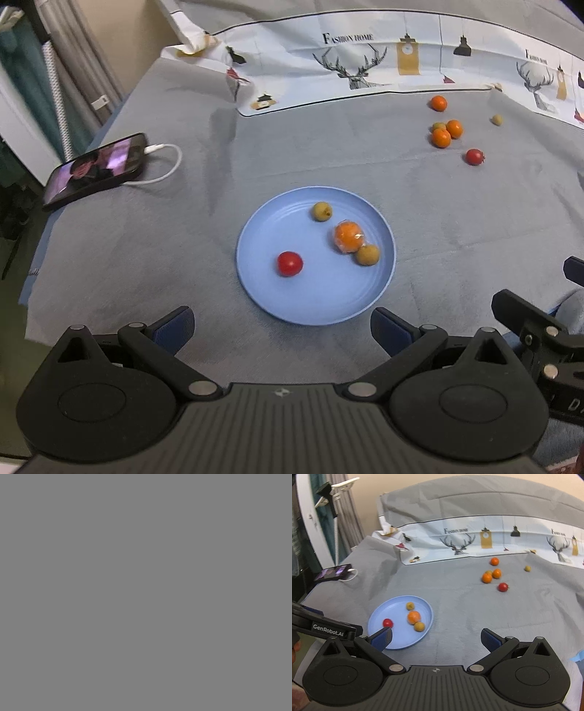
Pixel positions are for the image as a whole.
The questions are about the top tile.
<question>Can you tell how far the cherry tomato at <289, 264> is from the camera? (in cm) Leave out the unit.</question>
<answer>32.6</answer>
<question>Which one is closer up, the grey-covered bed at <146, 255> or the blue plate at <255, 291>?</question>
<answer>grey-covered bed</answer>
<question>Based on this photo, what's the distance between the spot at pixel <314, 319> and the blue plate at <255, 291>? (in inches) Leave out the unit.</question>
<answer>3.0</answer>
